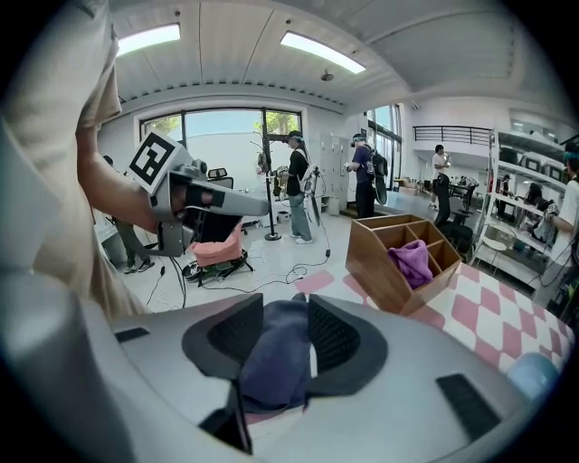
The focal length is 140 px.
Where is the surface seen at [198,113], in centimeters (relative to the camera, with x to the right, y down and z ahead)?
(-178.2, -229.4, 193.9)

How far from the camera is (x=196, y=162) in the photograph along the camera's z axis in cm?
16.9

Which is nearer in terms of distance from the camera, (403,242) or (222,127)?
(403,242)

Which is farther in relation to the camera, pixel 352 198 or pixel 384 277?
pixel 352 198

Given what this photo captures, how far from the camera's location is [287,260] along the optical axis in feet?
5.640

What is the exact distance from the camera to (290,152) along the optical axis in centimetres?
305.0

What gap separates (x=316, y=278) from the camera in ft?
0.910

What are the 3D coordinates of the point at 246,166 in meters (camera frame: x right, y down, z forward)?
(-0.908, -1.350, 2.782)

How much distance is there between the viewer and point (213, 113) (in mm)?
2080

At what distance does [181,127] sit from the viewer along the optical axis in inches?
73.30

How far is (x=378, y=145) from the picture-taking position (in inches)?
153.65

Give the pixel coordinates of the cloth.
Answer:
(277,357)

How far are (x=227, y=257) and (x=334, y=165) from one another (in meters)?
2.763

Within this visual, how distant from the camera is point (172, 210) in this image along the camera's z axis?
0.131 meters

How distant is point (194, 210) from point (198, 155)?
9.912 ft

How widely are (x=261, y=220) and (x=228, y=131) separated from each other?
201.8 centimetres

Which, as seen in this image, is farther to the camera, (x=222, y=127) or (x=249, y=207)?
(x=222, y=127)

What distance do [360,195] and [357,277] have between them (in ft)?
7.231

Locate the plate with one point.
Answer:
(533, 373)
